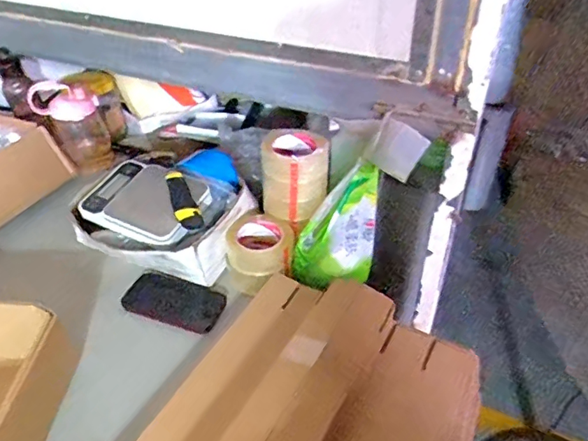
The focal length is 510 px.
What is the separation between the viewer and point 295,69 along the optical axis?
0.815 m

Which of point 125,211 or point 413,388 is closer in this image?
point 413,388

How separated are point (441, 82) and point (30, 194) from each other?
2.656 ft

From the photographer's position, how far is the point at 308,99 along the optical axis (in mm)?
843

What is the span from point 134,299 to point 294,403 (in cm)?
36.4

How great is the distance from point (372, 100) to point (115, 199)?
0.475m

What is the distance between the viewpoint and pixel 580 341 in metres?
0.862

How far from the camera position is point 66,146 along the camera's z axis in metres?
1.132

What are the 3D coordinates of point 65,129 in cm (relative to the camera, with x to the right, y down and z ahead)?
(-50.8, -20.3, 113.0)

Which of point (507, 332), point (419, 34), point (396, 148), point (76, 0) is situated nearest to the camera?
point (419, 34)

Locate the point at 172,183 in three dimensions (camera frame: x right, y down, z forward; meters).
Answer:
(-0.219, -0.067, 0.914)

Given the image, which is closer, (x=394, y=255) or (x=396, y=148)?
(x=396, y=148)

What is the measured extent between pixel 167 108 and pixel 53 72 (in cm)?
30.4

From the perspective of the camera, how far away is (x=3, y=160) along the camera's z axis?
39.33 inches

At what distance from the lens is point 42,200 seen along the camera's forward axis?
104.1 cm

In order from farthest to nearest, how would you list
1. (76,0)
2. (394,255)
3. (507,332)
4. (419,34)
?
(76,0)
(394,255)
(507,332)
(419,34)

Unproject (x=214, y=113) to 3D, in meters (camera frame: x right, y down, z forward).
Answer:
(-0.221, -0.297, 1.409)

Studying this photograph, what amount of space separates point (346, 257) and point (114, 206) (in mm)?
443

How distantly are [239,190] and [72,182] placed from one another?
16.32 inches

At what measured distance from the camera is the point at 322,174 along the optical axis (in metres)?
0.900

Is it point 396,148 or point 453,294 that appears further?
point 453,294

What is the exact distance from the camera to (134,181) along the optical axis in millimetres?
927

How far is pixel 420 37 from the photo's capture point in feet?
2.411
